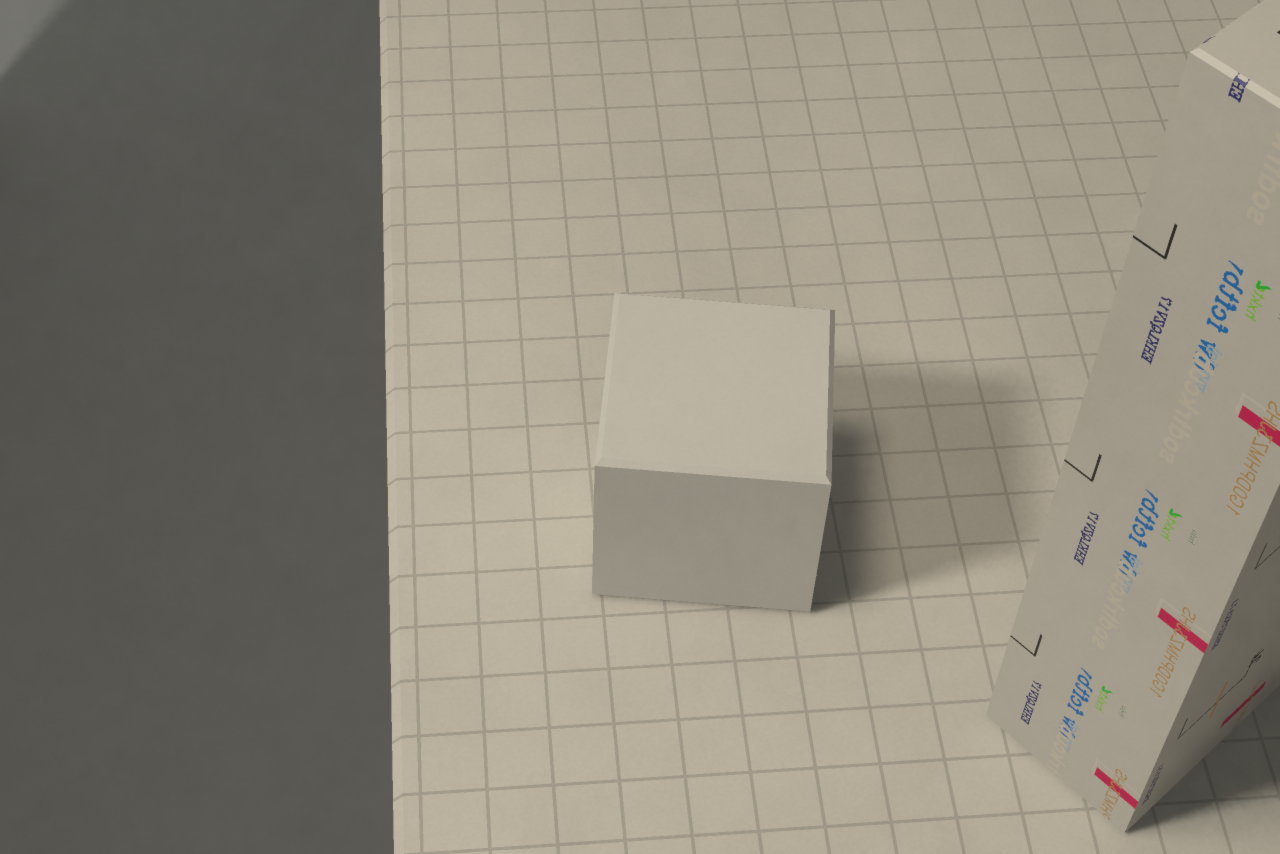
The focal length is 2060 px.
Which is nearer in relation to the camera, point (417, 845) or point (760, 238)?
point (417, 845)

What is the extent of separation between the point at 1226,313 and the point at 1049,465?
15.7 centimetres

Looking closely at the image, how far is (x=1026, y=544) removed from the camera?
44.3cm

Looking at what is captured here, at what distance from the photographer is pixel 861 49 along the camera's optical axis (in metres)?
0.545

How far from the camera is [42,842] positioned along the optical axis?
123.9 centimetres

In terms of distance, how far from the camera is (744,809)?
401mm

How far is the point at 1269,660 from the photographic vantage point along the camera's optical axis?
39.6 centimetres

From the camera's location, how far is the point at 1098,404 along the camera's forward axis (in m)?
0.336

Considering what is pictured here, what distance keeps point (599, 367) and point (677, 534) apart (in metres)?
0.071

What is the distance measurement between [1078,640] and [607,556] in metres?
0.098

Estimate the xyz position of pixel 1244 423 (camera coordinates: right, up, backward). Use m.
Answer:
(0.092, 0.001, -0.312)

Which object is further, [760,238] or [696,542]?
[760,238]

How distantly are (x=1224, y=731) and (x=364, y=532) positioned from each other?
3.376 feet

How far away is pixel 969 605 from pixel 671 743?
2.83 inches

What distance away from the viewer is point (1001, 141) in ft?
1.718

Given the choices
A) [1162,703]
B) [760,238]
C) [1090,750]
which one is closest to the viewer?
[1162,703]

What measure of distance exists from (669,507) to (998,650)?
78mm

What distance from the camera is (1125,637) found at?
1.196ft

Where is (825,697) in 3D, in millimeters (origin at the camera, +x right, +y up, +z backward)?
(38, -55, -417)

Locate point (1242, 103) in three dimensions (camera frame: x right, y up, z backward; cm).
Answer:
(8.2, 4.4, -27.9)

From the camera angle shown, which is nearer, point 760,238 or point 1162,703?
point 1162,703

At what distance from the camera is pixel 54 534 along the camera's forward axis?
1383 millimetres

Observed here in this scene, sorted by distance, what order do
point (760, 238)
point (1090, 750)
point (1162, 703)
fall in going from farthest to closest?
point (760, 238)
point (1090, 750)
point (1162, 703)
